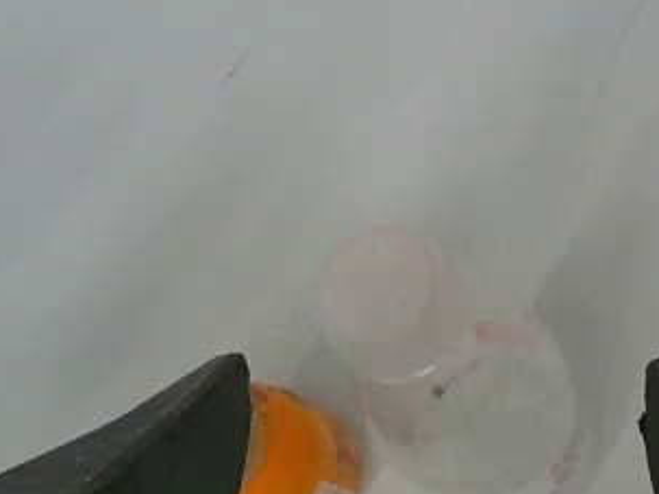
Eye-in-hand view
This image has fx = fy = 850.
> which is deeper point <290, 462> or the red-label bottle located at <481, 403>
point <290, 462>
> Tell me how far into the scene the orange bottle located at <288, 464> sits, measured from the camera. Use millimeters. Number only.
327
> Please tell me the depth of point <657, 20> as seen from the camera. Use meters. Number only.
0.444
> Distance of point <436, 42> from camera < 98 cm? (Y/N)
Y
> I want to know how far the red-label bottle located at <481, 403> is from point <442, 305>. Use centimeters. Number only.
5.6
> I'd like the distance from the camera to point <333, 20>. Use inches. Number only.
20.0
